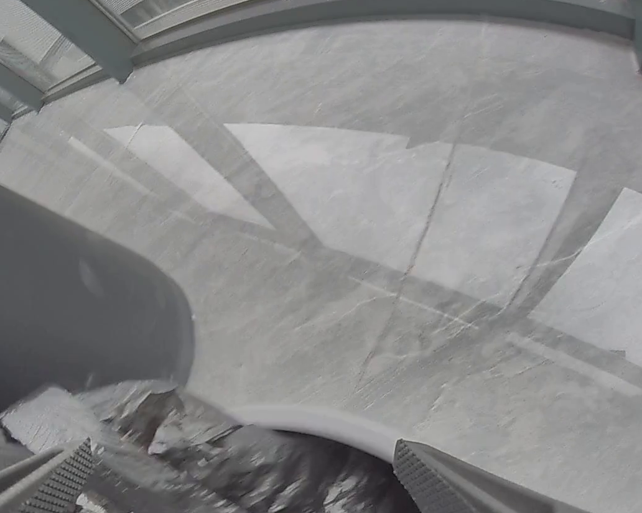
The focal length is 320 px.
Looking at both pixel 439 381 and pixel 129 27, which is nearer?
pixel 439 381

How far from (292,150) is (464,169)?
0.861 ft

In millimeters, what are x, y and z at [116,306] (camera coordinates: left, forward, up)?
(218, 293, -52)

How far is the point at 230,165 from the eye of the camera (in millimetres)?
556

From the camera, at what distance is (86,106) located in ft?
3.524

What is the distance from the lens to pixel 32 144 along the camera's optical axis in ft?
4.264

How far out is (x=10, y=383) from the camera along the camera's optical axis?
177mm

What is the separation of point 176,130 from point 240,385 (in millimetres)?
599

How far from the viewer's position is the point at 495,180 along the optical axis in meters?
0.388

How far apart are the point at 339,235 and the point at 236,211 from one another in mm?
186

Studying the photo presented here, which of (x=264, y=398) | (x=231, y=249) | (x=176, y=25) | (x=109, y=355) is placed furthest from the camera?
(x=176, y=25)

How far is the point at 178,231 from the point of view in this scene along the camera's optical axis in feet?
1.761

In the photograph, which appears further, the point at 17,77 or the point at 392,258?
the point at 17,77

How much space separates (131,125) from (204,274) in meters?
0.631

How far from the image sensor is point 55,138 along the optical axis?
43.61 inches

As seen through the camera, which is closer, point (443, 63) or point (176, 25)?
point (443, 63)

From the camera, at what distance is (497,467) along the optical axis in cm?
27.1

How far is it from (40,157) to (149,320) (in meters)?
1.465

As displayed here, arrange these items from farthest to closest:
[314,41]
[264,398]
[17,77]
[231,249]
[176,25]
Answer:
[17,77] > [176,25] > [314,41] > [231,249] > [264,398]

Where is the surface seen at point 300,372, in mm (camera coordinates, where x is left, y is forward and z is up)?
(21, 370, -138)

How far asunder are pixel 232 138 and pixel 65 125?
1180 mm

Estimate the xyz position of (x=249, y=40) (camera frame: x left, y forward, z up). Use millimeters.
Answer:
(155, 731, 560)

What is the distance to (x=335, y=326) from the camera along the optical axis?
381 mm
